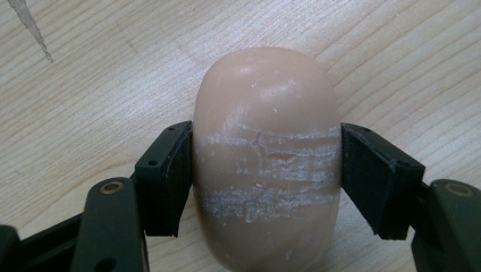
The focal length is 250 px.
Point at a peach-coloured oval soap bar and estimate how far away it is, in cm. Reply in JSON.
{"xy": [266, 135], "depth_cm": 7.4}
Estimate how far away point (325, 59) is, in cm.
10.5
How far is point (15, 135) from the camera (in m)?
0.11
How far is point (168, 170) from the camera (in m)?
0.07
